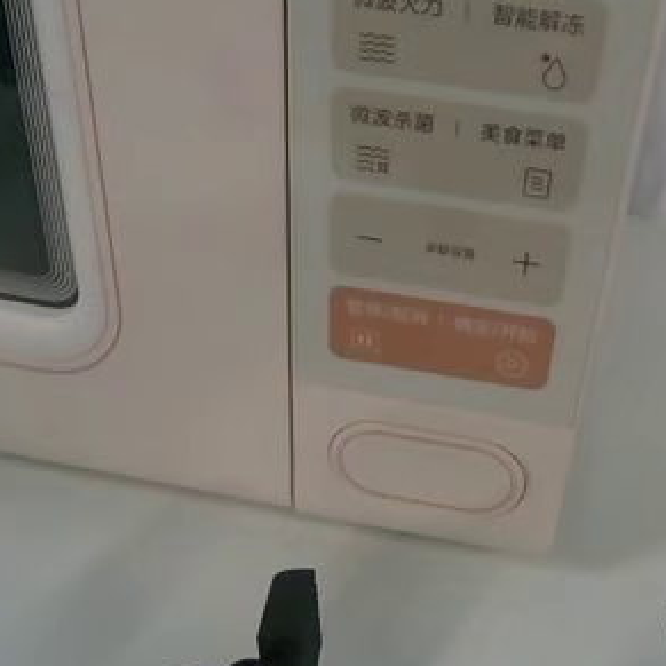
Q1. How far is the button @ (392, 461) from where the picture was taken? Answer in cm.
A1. Approximately 26.3 centimeters

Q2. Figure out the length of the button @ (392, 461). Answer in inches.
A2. Approximately 2.3 inches

